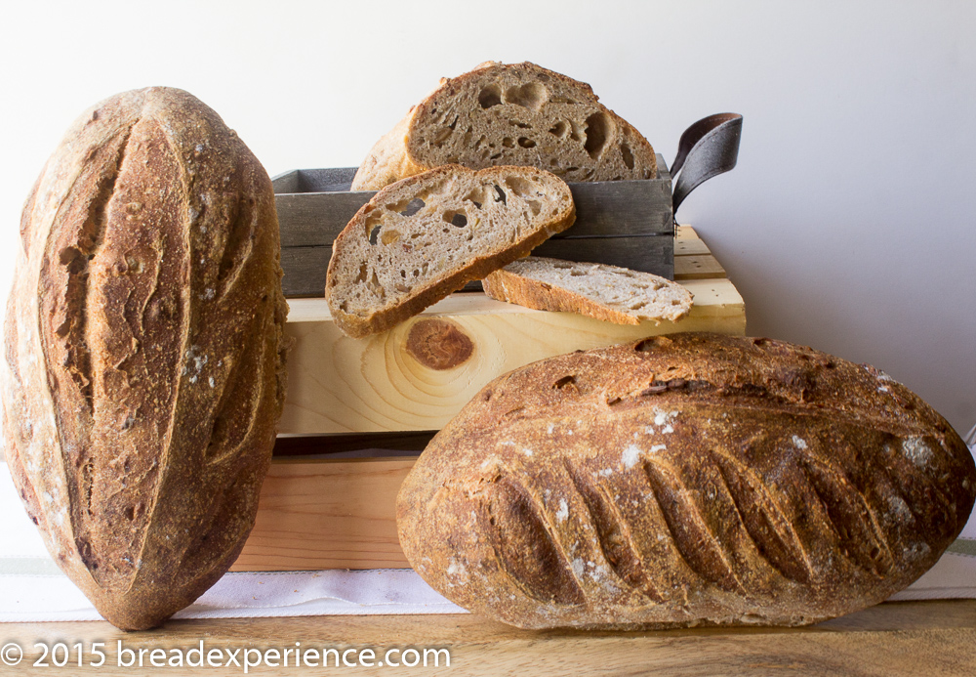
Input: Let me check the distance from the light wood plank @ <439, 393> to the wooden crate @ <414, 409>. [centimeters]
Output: 1.6cm
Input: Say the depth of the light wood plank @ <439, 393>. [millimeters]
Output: 501mm
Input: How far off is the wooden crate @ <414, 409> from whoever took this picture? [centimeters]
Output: 50.4cm
